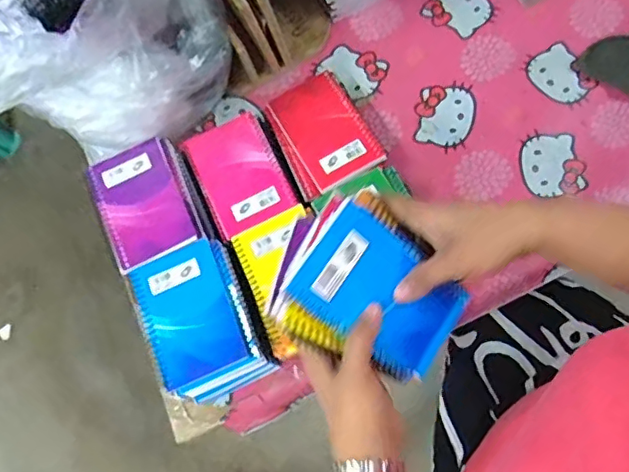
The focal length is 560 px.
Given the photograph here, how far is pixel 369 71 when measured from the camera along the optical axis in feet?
2.251

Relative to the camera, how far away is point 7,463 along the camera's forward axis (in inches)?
54.57

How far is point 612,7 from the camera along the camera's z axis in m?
0.640

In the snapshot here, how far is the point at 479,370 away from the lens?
62.8 cm

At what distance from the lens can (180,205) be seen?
2.015 ft

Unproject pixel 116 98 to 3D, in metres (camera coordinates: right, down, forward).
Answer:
(-0.186, -0.134, 0.591)

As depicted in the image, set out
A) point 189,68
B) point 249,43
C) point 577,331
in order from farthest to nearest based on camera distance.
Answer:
point 249,43
point 189,68
point 577,331

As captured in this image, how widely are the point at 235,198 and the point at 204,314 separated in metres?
0.129

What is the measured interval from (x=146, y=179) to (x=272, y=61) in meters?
0.200

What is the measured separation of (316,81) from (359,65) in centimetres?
6.2

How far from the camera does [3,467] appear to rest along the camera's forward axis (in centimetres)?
138.7

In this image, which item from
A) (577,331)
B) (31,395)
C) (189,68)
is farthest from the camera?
(31,395)

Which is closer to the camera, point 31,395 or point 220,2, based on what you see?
point 220,2

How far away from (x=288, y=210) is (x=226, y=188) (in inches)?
2.97

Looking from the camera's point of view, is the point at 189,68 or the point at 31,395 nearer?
the point at 189,68

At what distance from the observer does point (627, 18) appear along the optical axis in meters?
0.631

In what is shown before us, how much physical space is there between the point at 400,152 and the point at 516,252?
0.280 meters

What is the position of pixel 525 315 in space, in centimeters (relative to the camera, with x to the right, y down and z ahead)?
(24.3, 9.1, 60.7)

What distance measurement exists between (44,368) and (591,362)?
1369mm

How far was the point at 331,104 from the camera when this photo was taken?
646 millimetres

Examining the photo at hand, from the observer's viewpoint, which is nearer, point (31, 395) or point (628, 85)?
point (628, 85)

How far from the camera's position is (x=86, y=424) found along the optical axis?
4.424ft

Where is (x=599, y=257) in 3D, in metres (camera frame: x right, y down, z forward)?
(0.215, 0.016, 0.390)
